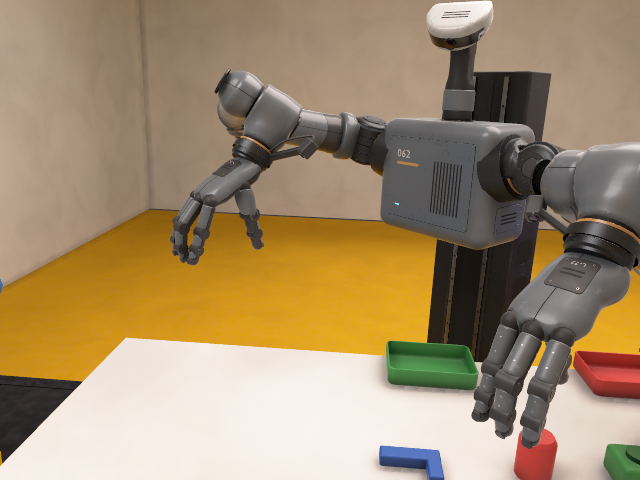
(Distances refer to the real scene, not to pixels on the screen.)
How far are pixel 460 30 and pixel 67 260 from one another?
3447mm

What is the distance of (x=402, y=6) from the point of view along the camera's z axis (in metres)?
4.677

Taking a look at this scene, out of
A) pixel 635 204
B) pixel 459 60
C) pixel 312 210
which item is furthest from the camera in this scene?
pixel 312 210

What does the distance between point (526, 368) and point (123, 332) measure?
100.12 inches

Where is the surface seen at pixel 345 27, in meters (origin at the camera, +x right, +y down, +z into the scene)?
(0.229, -1.907, 4.762)

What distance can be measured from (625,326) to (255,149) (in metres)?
2.876

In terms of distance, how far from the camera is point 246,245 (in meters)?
4.223

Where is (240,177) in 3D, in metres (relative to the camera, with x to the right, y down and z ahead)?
(-0.116, -0.091, 0.776)

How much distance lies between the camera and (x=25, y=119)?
332.0 cm

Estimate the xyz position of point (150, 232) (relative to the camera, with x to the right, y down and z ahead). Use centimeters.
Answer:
(-143.7, -6.4, 450.0)

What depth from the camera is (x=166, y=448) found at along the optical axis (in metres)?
0.673

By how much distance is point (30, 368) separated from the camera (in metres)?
2.307

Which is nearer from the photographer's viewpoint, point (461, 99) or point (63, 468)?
point (63, 468)

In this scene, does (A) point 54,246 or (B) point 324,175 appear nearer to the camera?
(A) point 54,246

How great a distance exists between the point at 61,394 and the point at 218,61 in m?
3.646

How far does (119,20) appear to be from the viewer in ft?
14.750

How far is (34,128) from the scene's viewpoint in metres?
3.416

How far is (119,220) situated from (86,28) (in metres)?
1.587

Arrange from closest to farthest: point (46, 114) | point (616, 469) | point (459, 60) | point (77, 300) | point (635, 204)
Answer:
point (635, 204), point (616, 469), point (459, 60), point (77, 300), point (46, 114)

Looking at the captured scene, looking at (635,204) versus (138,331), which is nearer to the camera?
(635,204)

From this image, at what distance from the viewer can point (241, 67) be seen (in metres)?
4.930

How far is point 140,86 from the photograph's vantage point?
4.986 metres

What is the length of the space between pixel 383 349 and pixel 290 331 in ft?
1.616
